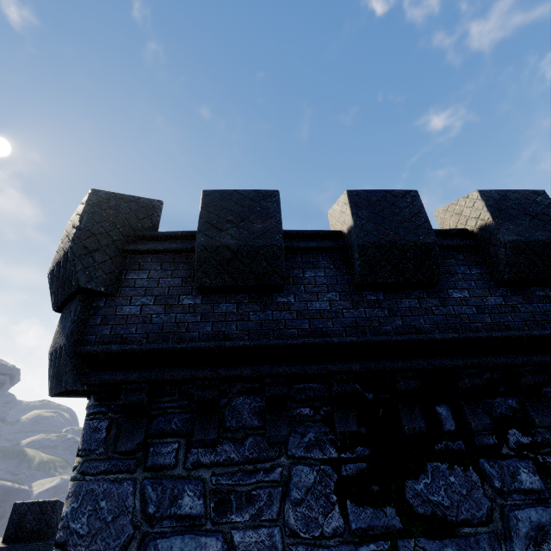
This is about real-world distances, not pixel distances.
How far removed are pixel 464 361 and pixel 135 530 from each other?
505 cm

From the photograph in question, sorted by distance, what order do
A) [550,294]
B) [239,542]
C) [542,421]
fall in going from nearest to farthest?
1. [239,542]
2. [542,421]
3. [550,294]

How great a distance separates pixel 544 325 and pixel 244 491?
17.3 ft

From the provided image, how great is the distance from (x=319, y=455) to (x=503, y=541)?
2503 millimetres

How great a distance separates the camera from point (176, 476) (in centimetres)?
371

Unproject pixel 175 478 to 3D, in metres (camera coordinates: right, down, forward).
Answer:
(-1.35, 2.73, 3.70)

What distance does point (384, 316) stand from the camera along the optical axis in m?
4.41

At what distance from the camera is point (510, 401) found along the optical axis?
4.36 meters

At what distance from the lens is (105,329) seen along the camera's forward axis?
4.11 meters

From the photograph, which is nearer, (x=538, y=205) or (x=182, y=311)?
(x=182, y=311)

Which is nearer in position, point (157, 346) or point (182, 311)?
point (157, 346)

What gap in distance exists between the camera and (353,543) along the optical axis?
3.48 m

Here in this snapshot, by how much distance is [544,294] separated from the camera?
475 cm

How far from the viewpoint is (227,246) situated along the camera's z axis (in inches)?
169

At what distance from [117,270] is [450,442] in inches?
227

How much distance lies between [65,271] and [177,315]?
6.18ft

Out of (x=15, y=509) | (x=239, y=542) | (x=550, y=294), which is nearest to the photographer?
(x=239, y=542)

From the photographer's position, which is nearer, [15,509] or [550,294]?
[550,294]

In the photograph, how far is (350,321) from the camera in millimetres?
4344

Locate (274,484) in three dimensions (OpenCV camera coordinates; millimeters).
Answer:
(-17, 2823, 3725)

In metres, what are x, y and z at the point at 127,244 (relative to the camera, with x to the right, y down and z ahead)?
(-2.57, -0.55, 4.79)

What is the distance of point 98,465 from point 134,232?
3.58 m

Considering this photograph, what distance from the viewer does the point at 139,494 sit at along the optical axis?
3.61 m
